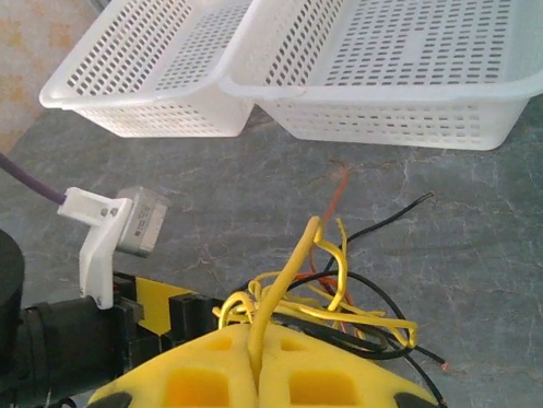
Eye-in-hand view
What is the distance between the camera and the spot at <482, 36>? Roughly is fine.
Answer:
roughly 42 cm
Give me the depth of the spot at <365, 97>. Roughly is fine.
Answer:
roughly 29 cm
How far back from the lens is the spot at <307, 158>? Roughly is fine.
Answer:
roughly 42 cm
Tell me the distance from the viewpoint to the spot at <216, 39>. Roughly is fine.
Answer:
roughly 60 cm
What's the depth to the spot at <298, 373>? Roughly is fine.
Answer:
roughly 7 cm
